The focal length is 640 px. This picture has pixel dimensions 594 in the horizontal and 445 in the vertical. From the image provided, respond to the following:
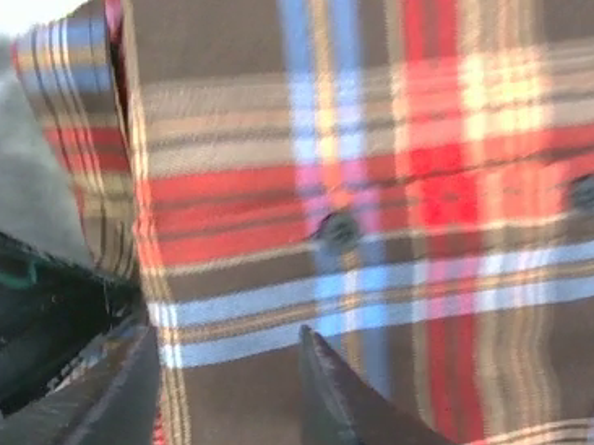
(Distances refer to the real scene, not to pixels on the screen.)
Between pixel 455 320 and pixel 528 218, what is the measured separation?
0.129ft

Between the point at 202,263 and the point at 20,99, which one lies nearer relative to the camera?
the point at 202,263

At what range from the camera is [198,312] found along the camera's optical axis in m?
0.198

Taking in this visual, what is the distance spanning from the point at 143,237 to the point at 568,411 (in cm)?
15.7

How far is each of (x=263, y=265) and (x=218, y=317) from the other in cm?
2.2

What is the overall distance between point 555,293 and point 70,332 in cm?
16.6

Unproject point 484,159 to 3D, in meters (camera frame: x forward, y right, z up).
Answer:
(0.199, 0.056, 0.019)

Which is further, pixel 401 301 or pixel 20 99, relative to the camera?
pixel 20 99

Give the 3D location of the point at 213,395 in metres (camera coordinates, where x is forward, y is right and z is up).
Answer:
(0.205, -0.027, -0.057)

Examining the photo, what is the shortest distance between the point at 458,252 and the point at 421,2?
0.076 m

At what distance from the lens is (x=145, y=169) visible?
18.8cm

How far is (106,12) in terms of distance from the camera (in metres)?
0.203

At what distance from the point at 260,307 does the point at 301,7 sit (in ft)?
0.298

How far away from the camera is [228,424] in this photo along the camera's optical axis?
20.7 centimetres

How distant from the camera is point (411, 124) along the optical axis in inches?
7.75

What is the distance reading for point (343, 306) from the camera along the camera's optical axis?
0.672ft

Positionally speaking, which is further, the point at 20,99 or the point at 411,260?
the point at 20,99

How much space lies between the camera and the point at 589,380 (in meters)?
0.223

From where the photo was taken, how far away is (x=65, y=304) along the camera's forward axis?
21.9 cm

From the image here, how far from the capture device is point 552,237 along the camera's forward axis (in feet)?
0.678

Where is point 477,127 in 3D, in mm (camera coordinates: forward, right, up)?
(199, 54, 28)
